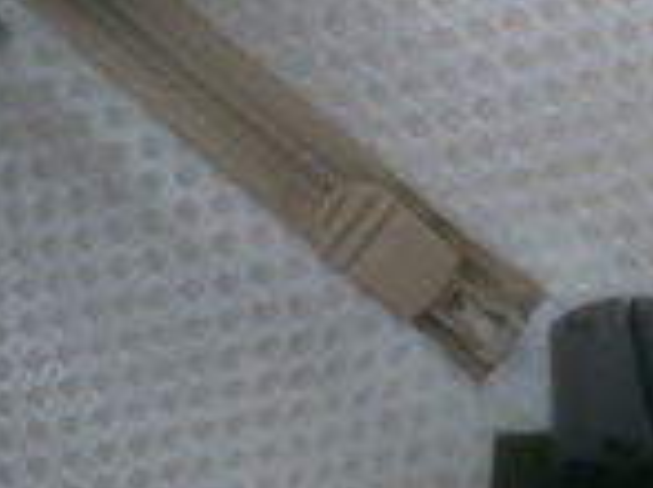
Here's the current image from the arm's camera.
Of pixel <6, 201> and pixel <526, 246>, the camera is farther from pixel <6, 201>.
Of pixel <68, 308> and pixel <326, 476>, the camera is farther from pixel <68, 308>.
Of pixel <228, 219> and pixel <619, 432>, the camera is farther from pixel <228, 219>.
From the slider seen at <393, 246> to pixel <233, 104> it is 2.7 cm.
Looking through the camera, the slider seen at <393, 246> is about 11.2 cm away.
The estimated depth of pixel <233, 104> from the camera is 12.3 cm.
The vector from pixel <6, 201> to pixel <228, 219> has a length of 2.8 cm.
